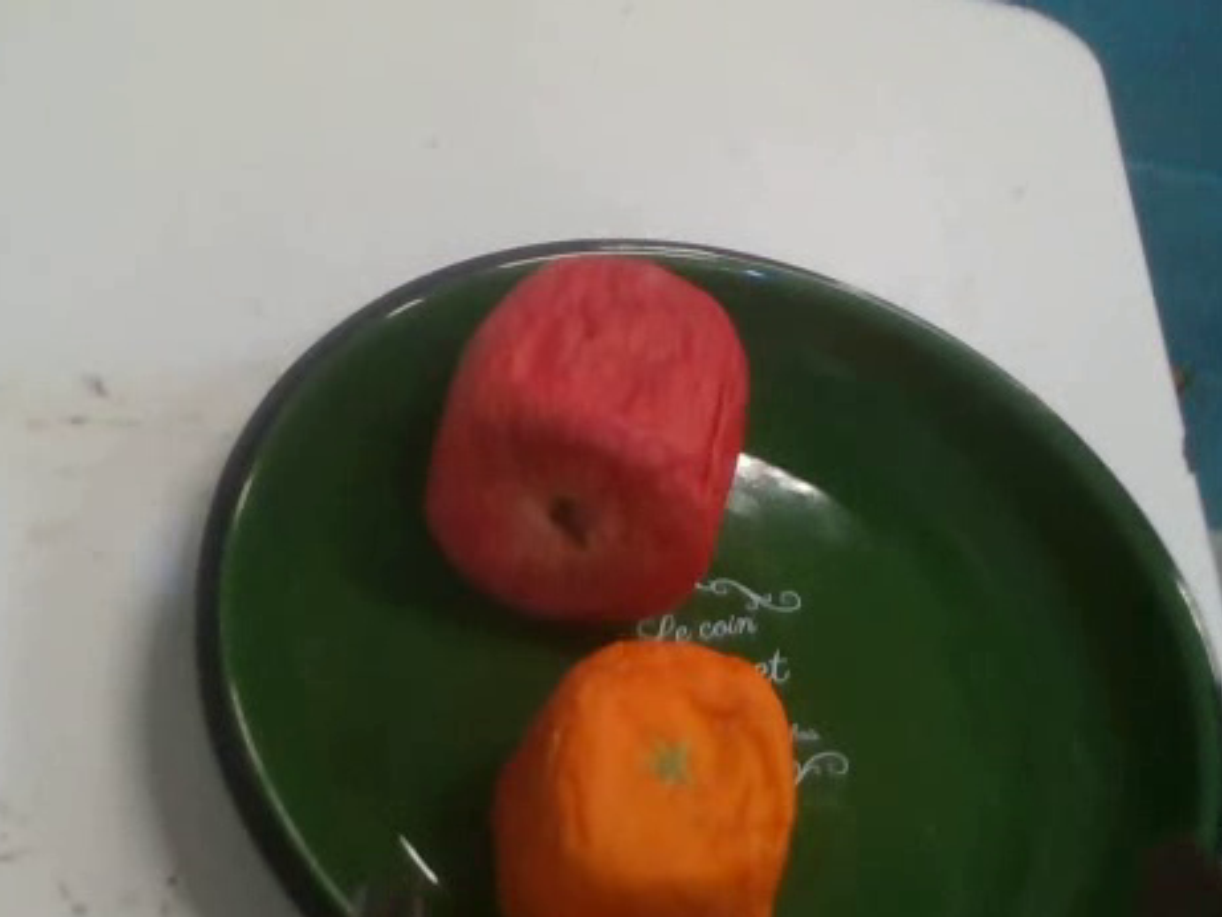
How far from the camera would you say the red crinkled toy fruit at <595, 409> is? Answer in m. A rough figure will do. 0.32 meters.
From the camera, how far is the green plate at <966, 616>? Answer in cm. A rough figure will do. 39 centimeters.
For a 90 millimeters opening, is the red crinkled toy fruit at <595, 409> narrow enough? Yes.
